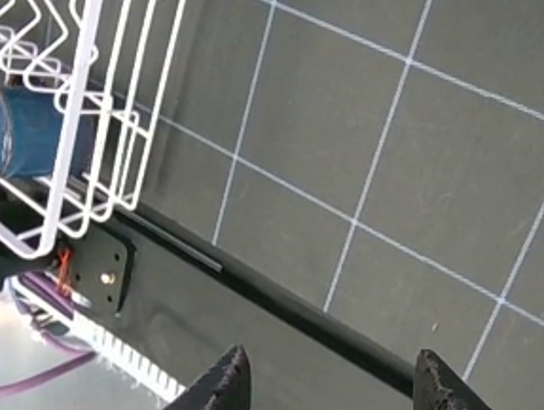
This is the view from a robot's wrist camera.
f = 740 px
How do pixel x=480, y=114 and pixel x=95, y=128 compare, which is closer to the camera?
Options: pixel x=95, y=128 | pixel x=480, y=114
pixel x=480, y=114
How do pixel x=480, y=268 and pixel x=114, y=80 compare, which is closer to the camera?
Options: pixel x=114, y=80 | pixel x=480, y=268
pixel x=480, y=268
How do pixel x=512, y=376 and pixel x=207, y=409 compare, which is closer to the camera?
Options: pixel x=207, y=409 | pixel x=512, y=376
pixel x=207, y=409
